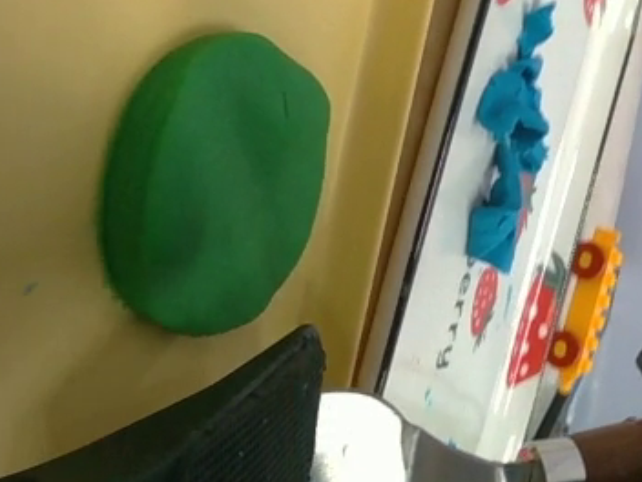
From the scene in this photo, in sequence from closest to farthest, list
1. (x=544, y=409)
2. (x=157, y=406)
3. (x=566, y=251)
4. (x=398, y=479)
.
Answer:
1. (x=157, y=406)
2. (x=398, y=479)
3. (x=566, y=251)
4. (x=544, y=409)

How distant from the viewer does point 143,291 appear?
0.145 meters

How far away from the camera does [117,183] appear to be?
13.6 cm

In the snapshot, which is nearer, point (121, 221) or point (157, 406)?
point (121, 221)

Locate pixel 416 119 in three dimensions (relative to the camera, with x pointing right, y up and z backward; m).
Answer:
(0.028, 0.035, -0.226)

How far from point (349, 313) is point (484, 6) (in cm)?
9.5

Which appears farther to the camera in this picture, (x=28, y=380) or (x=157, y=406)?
(x=157, y=406)

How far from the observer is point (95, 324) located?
14.3 centimetres

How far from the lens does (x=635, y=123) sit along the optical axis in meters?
0.668

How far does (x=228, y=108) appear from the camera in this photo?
148 millimetres

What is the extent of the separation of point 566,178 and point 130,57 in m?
0.348

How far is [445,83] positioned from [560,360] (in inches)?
14.04

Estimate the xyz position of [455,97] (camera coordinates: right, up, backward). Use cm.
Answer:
(3.8, 4.1, -22.3)

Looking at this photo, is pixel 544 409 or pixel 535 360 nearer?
pixel 535 360

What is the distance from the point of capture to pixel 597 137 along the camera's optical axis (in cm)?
44.8

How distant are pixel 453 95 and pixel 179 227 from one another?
0.345 ft

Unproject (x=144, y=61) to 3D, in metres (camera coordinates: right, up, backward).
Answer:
(-0.027, 0.029, -0.136)

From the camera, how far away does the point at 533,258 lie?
426 mm

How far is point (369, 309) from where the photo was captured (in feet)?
0.745

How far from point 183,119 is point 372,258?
8.5cm

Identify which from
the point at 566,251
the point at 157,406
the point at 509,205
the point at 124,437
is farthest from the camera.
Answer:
the point at 566,251

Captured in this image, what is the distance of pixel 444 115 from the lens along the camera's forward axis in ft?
0.731

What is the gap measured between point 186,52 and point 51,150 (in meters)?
0.028
